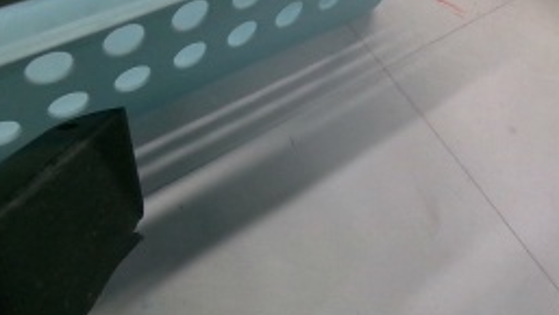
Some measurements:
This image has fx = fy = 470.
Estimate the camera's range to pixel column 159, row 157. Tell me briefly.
The camera is 131 mm from pixel column 159, row 157.

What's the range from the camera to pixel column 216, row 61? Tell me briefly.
Its depth is about 131 mm.

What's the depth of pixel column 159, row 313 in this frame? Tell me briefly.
Roughly 115 mm.

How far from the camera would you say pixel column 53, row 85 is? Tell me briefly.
It's 100 mm away.

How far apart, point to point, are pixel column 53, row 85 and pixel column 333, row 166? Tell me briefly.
73 mm or so.

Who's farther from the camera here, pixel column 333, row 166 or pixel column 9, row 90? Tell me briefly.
pixel column 333, row 166

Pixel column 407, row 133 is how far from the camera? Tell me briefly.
Its depth is about 145 mm.

